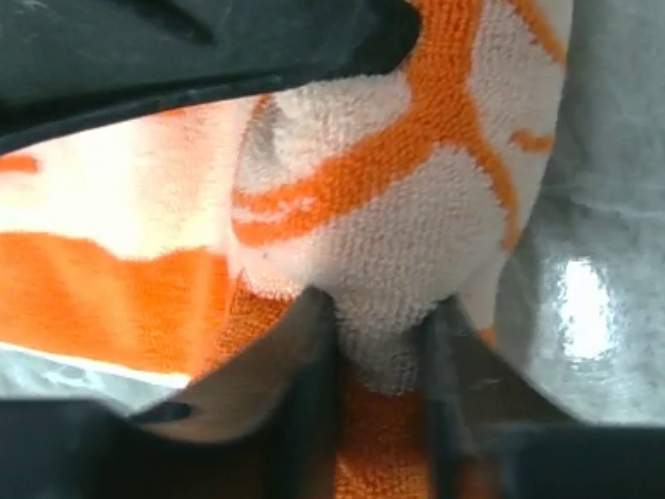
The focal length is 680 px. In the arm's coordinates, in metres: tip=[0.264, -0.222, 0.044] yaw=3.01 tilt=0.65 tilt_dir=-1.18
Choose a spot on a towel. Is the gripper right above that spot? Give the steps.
Towel: pixel (144, 246)
Going straight down, the gripper lands at: (389, 289)
Gap right in the picture: about -0.096 m
Gap up in the picture: about -0.016 m (measured parallel to the ground, though from here the point appears above the landing spot)
Picture right, in the arm's axes = (cos(yaw), sin(yaw)) = (cos(3.01), sin(3.01)) = (-0.991, 0.131)
Picture up, in the arm's axes = (-sin(yaw), cos(yaw)) = (-0.131, -0.991)
Move = gap right * picture right + gap up * picture up = -0.096 * (-0.991, 0.131) + (-0.016) * (-0.131, -0.991) = (0.097, 0.003) m
New position = tip + move = (0.264, -0.222) + (0.097, 0.003) = (0.361, -0.219) m
Distance to move = sqrt(0.097^2 + 0.003^2) = 0.097 m
Lined up (within 0.02 m)? 0.097 >= 0.02, so no
